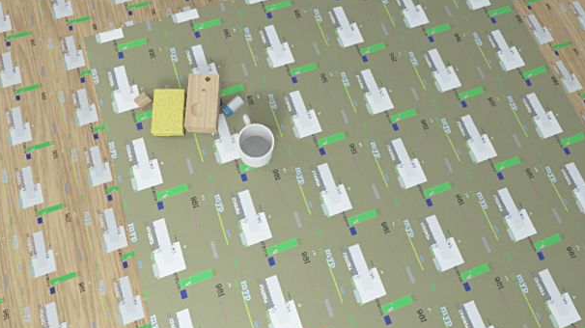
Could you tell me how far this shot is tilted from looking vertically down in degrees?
13 degrees
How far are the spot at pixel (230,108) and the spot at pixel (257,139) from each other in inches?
4 inches
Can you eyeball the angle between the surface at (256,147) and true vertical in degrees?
90 degrees
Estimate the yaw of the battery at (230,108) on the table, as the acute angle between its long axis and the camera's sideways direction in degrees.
44 degrees
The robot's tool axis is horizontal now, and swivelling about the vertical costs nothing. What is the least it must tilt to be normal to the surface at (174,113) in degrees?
90 degrees
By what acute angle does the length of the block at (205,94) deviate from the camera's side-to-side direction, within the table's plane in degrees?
90 degrees
